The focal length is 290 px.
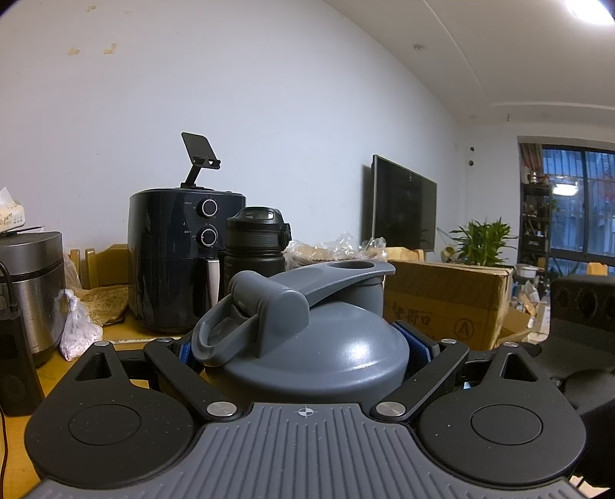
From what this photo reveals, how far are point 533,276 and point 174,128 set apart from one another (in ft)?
9.216

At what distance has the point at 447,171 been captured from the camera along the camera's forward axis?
249.2 cm

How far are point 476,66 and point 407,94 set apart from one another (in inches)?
27.38

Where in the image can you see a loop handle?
(215,338)

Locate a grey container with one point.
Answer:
(319, 346)

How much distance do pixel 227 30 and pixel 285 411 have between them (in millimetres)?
1319

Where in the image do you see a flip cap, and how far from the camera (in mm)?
(269,299), 89 mm

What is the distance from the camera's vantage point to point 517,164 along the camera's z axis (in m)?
2.393

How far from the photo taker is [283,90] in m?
1.120

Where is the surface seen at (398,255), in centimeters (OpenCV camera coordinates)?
(35.4, -1.4, 104.3)

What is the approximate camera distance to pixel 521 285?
193.1cm

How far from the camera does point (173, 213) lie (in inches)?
19.08

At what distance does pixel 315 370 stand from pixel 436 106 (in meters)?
2.938

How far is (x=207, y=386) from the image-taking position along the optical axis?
0.071 meters

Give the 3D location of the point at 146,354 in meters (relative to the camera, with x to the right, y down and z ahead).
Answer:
(-0.055, 0.033, 0.084)

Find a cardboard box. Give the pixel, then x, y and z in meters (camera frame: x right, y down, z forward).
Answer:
(442,303), at (0.242, 0.079, 0.458)

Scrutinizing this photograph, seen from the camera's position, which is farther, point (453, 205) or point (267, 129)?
point (453, 205)

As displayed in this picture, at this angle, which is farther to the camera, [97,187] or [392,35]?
[392,35]

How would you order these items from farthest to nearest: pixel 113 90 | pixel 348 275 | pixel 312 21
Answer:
pixel 312 21, pixel 113 90, pixel 348 275

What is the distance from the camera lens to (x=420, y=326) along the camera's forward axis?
49.1 cm

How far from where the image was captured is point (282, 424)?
0.056 m

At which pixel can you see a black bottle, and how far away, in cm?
(256, 242), 30.5 cm

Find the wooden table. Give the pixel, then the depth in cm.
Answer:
(127, 334), 47.8 cm
